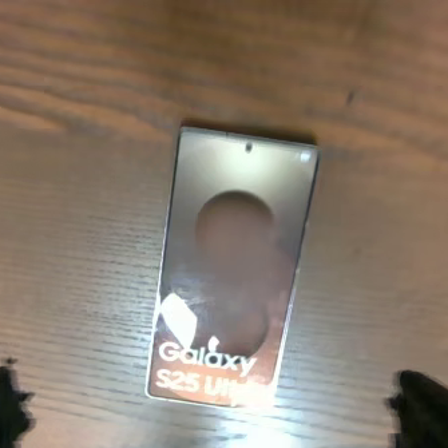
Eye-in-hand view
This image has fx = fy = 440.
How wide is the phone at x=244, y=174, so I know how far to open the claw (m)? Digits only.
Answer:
0.076
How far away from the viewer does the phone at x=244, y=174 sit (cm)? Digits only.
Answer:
23.3
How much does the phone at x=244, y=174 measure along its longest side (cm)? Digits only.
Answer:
16.0
